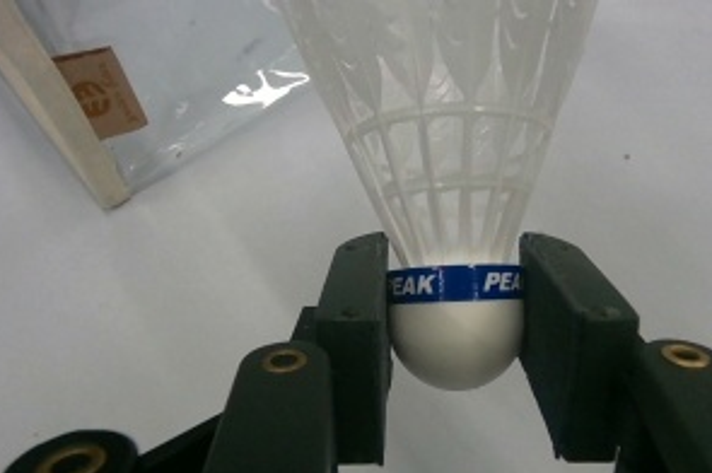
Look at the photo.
Input: Edge to edge, how wide is the small brown label @ (92, 71)? I need it in centimeters. Reply in plain English.
Output: About 1.7 centimetres across.
Input: The small brown label @ (92, 71) — how long is it? I need it in centimeters. Reply in plain English.
Output: Approximately 2.9 centimetres.
Input: I want to know how far the small brown label @ (92, 71) is from the camera. I need it in centimeters. Reply in plain English.
Output: I'd say 16.6 centimetres.
